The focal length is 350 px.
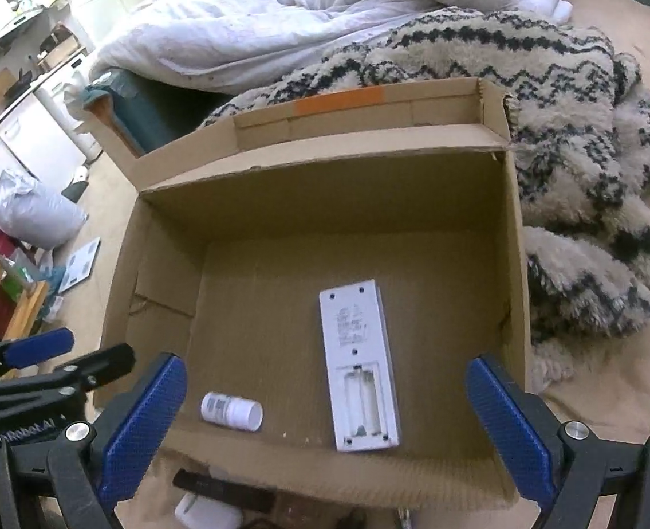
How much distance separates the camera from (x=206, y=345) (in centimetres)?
31.4

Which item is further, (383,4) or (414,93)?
(383,4)

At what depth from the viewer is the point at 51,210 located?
1.491 m

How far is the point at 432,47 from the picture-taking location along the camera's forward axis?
343 millimetres

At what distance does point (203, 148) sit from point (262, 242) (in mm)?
129

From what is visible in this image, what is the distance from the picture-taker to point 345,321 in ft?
0.832

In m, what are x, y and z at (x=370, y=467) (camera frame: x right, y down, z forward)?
(0.028, 0.126, 0.190)

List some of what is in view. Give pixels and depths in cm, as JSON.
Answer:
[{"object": "open cardboard box", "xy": [516, 274], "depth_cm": 15.8}, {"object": "dark bar", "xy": [224, 489], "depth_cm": 22.7}, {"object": "white duvet", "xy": [333, 5], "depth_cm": 55.9}, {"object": "small white pill bottle", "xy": [231, 410], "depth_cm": 25.7}, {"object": "white remote", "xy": [361, 366], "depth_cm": 23.9}, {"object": "patterned woolly blanket", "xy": [579, 183], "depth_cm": 20.7}]

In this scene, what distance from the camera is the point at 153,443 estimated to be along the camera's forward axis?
8.0cm

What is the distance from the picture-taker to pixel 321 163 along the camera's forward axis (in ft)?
0.682

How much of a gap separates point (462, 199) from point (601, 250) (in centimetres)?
11.2

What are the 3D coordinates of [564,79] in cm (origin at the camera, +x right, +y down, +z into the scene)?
(24.3, -18.6, 25.9)

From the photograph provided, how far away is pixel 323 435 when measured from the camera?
246 millimetres

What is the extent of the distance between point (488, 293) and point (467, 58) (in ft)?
0.887

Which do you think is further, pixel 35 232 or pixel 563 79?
pixel 35 232

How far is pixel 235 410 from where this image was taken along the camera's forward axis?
0.256m

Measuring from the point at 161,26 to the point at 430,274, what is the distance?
550 millimetres

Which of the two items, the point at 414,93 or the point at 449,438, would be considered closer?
the point at 449,438
